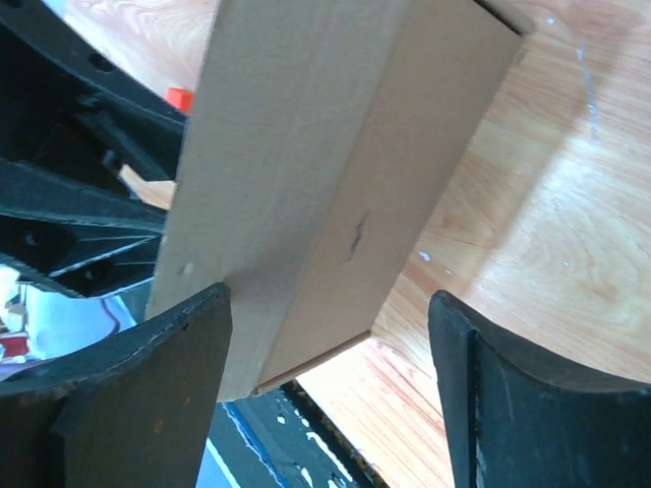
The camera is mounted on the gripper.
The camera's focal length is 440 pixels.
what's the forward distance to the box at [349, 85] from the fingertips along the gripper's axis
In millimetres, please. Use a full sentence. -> Ignoring sideways offset, the box at [349, 85] is ahead of the fingertips along the approach axis by 33 mm.
